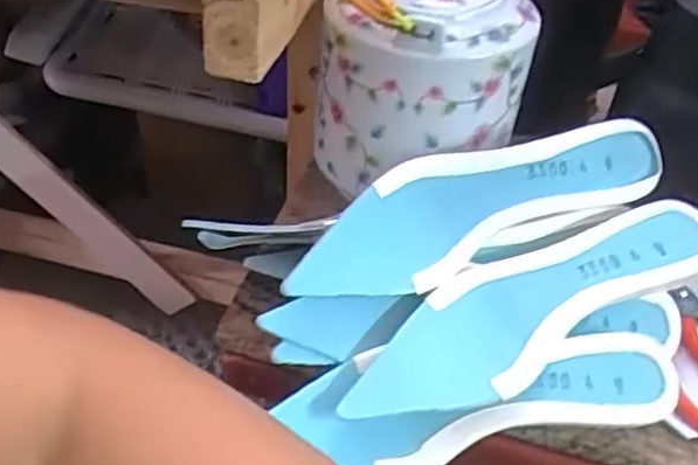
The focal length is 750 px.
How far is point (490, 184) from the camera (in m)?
0.454
